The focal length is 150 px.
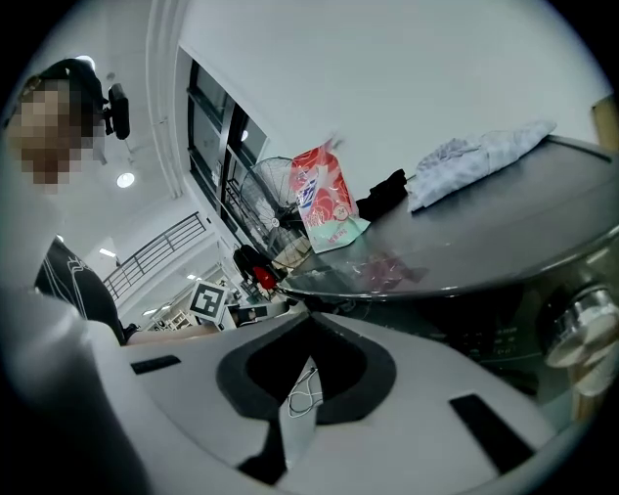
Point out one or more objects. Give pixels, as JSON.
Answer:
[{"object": "dial", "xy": [588, 315]}]

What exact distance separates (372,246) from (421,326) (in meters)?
0.14

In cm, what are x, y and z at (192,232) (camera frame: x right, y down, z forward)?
(-399.8, -49.2, 424.6)

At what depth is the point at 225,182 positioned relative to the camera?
251.2 cm

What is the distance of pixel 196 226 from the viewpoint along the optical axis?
4.33 metres

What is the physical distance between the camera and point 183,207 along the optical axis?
4.09 metres

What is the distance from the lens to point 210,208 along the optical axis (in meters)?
3.74

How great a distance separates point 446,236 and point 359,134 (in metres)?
0.81

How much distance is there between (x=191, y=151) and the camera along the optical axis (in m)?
2.86

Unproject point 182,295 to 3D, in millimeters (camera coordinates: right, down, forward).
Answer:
(-4295, 1670, 3980)

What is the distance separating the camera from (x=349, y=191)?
279 millimetres

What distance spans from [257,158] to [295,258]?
1.50m

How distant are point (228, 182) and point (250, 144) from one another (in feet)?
3.40

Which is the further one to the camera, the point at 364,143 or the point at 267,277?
the point at 267,277

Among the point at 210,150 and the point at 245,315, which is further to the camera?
the point at 210,150

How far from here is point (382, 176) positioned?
0.71m

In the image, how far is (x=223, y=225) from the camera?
151.26 inches

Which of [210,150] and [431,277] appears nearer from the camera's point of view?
[431,277]
